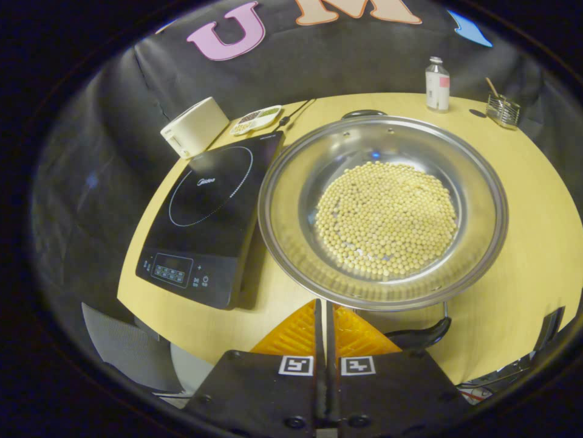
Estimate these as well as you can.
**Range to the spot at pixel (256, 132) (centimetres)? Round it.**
48 cm, roughly.

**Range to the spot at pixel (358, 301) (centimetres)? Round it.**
14 cm, roughly.

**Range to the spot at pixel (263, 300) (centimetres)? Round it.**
22 cm, roughly.

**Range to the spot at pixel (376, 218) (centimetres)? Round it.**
22 cm, roughly.

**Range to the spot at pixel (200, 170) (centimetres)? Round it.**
35 cm, roughly.

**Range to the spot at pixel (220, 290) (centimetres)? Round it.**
19 cm, roughly.

